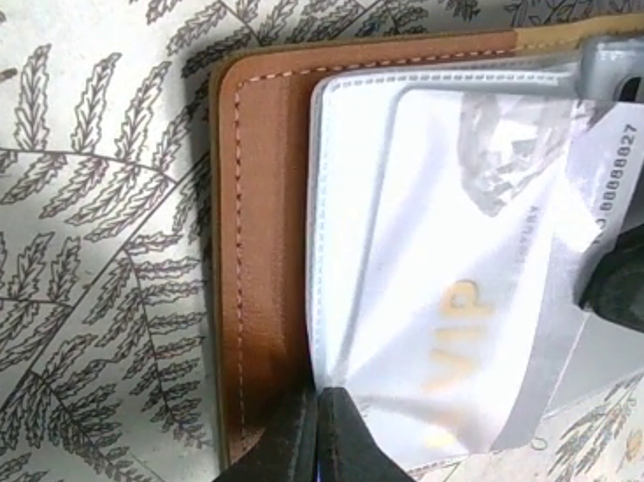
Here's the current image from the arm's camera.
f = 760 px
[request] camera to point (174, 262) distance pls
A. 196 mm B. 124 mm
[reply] B. 124 mm
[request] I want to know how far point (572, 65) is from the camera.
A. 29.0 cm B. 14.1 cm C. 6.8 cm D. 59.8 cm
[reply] B. 14.1 cm
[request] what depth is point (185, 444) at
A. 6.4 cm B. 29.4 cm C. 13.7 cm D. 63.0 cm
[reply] C. 13.7 cm
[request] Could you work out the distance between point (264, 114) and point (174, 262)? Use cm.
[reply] 2.8 cm
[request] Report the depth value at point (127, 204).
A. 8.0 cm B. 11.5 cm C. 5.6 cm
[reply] B. 11.5 cm
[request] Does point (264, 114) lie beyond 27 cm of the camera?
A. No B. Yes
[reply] A. No
